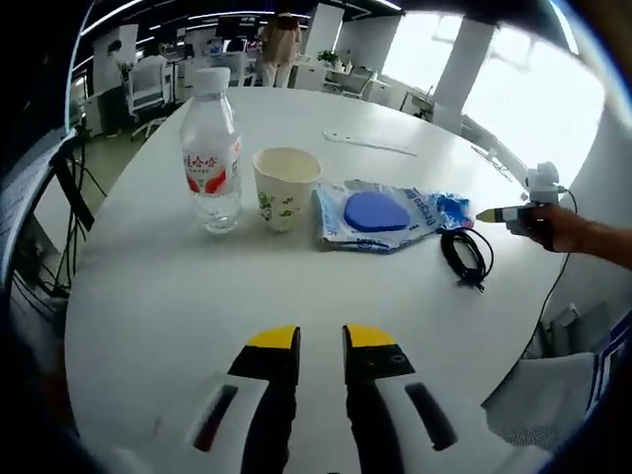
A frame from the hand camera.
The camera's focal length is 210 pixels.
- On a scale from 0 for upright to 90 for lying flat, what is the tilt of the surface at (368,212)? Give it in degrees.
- 88 deg
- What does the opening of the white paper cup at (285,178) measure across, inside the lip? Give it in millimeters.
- 62 mm
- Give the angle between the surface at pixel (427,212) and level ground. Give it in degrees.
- 27 deg
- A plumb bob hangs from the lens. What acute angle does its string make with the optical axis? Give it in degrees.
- 41 deg
